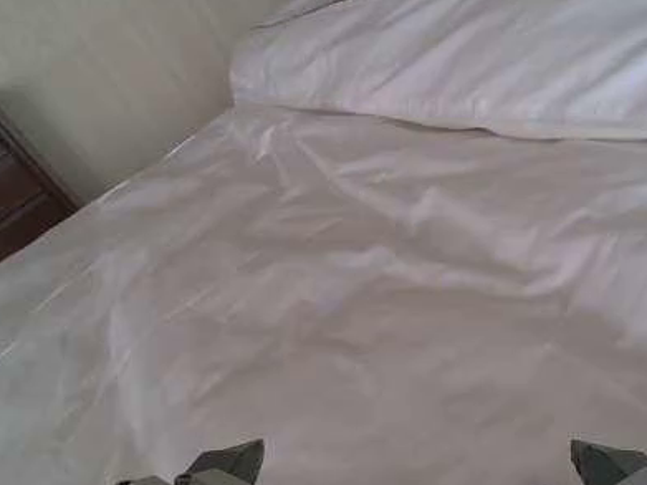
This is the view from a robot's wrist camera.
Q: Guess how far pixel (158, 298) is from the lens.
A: Maybe 69.0 cm.
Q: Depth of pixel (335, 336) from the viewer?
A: 48.8 cm.
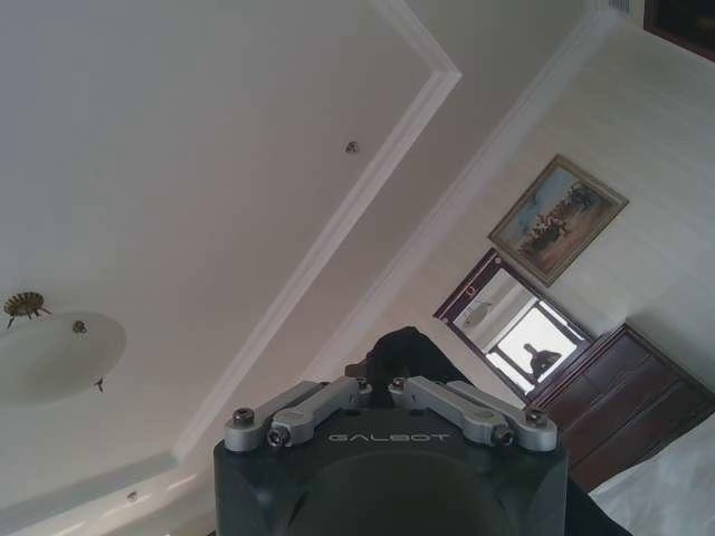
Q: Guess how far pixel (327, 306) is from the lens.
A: Maybe 368.2 cm.
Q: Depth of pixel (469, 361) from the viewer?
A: 352.9 cm.
